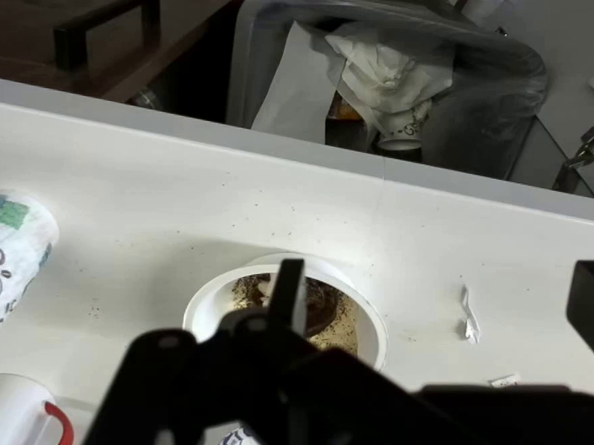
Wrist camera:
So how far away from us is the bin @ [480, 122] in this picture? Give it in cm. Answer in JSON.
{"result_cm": 65.9}
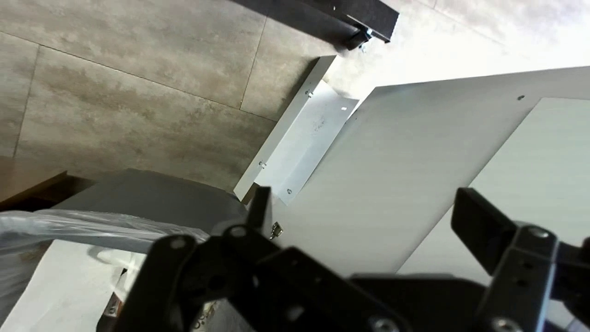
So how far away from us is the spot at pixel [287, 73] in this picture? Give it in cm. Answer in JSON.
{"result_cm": 91.2}
